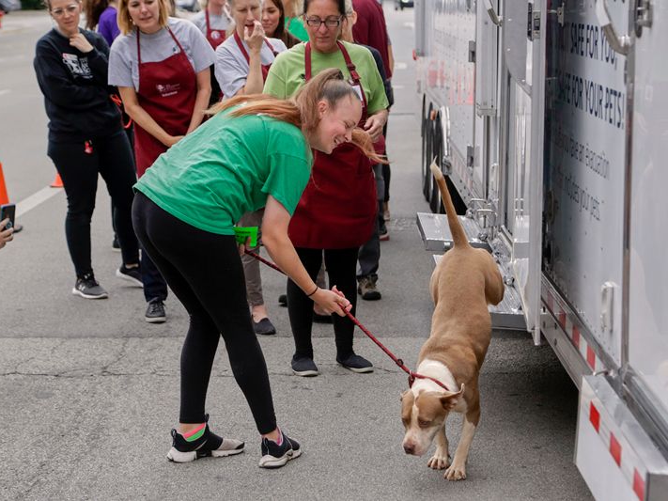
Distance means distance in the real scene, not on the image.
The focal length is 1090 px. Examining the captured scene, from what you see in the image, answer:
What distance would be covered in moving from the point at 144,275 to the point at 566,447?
3065 millimetres

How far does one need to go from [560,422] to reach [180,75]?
304 centimetres

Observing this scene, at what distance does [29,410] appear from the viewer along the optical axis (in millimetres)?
5215

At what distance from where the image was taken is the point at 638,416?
10.4 feet

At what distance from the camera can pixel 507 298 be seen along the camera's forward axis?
201 inches

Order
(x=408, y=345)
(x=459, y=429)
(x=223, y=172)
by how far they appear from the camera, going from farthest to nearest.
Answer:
(x=408, y=345) → (x=459, y=429) → (x=223, y=172)

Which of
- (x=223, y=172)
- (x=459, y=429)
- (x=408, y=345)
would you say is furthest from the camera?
(x=408, y=345)

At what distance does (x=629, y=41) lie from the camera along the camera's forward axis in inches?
125

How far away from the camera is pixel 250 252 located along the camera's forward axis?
14.8ft

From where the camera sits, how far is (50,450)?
473cm

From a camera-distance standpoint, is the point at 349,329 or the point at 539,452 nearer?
the point at 539,452

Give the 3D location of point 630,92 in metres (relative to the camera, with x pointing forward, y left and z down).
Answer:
(3.20, -0.87, -0.46)

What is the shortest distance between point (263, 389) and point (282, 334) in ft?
6.34

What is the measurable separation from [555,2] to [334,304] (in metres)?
1.45

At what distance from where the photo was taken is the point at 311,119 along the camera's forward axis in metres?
4.08

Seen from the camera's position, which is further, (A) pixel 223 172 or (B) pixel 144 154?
(B) pixel 144 154

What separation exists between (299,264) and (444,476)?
1.07 meters

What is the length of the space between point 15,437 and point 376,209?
2084 mm

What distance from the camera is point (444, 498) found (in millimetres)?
4202

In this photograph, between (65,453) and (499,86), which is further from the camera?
(499,86)

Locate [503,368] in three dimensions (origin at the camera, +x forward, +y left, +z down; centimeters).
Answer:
(565, -88, 62)

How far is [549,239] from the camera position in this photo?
4.45 m

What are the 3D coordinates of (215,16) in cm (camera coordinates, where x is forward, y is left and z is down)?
(819, 89, -176)
